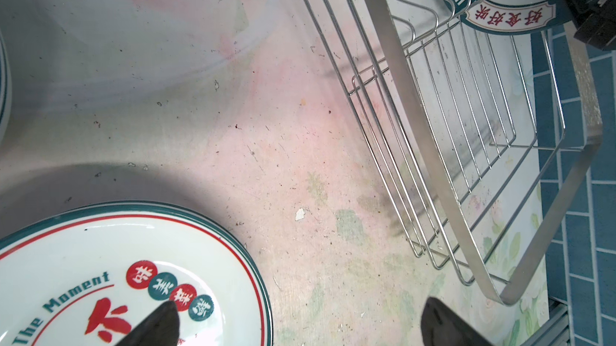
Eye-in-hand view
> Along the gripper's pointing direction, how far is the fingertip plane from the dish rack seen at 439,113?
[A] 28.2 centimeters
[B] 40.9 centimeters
A
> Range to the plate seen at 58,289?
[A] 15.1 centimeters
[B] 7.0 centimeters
A
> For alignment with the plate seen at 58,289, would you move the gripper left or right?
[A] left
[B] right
A
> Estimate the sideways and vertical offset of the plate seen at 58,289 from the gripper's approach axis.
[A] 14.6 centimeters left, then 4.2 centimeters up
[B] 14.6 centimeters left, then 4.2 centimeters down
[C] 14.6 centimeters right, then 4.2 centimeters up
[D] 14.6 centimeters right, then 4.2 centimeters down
B
